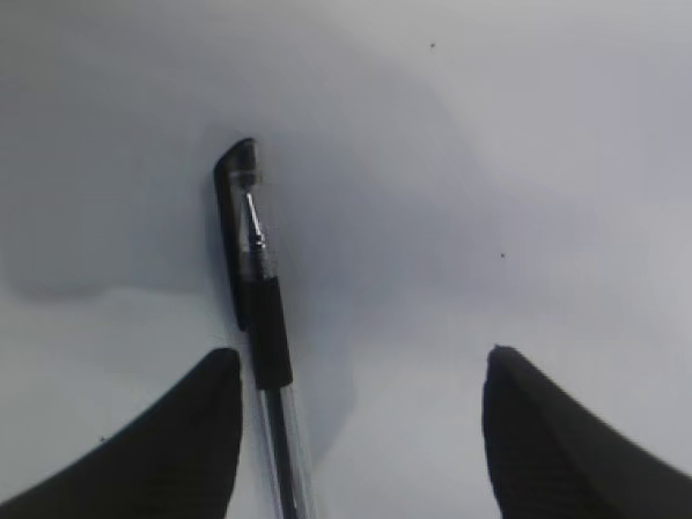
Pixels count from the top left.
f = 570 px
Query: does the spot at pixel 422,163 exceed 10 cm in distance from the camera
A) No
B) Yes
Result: B
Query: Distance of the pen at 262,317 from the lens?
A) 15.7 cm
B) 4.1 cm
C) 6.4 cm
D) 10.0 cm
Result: A
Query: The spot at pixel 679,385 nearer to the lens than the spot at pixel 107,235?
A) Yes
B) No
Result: B
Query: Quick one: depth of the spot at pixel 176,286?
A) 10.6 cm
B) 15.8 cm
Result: B
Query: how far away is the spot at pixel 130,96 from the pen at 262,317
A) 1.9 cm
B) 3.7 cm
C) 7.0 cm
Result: C
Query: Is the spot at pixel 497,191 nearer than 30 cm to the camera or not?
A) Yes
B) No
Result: A
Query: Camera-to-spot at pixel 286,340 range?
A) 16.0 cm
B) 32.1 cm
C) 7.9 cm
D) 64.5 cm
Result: A
